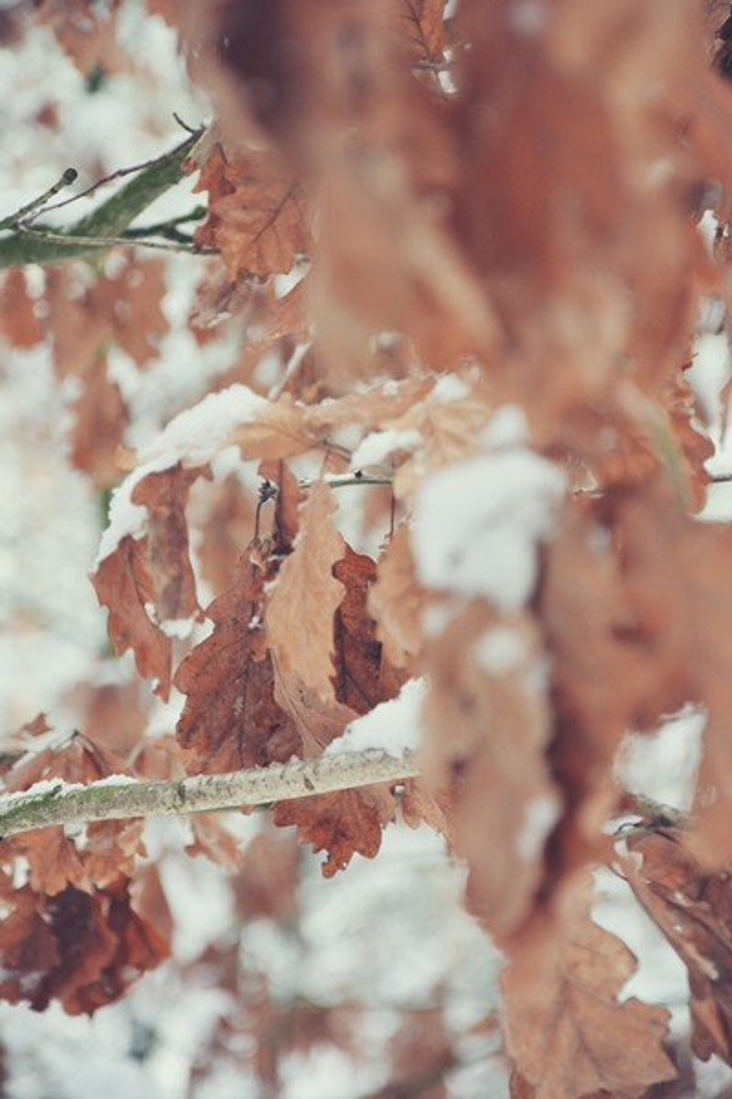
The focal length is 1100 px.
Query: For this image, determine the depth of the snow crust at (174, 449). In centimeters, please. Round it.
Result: It's 33 centimeters away.
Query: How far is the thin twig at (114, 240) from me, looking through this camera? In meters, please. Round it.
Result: It's about 0.49 meters away.
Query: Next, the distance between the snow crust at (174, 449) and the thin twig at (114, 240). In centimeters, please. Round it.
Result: Estimated: 20 centimeters.
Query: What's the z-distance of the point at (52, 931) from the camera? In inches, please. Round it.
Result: Roughly 19 inches.
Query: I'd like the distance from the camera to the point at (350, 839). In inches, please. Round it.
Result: Somewhere near 15 inches.
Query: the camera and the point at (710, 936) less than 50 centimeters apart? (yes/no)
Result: Yes
